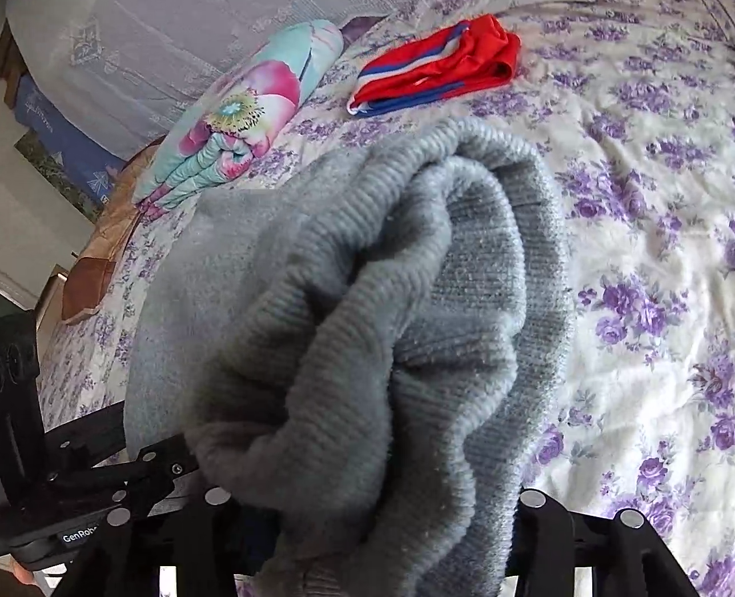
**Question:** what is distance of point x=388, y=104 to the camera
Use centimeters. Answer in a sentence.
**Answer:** Measured from the camera, point x=388, y=104 is 40 centimeters away.

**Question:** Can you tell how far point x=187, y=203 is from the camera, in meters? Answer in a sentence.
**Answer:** The distance between the lens and point x=187, y=203 is 0.58 meters.

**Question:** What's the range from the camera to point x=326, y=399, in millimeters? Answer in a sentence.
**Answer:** Point x=326, y=399 appears at a camera distance of 64 millimeters.

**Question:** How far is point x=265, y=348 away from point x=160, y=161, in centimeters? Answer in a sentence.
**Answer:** The straight-line distance between point x=265, y=348 and point x=160, y=161 is 70 centimeters.

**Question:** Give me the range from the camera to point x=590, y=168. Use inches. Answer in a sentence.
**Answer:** The estimated depth of point x=590, y=168 from the camera is 8 inches.

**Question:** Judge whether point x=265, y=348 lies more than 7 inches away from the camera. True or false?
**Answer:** false

